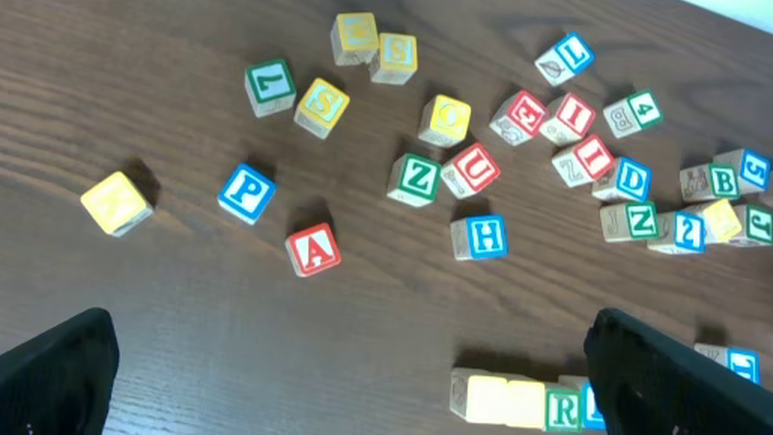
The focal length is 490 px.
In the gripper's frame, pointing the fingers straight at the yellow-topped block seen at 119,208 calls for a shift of 14.8 centimeters to the left and 9.2 centimeters down.
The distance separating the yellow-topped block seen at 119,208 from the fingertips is 26.5 centimeters.
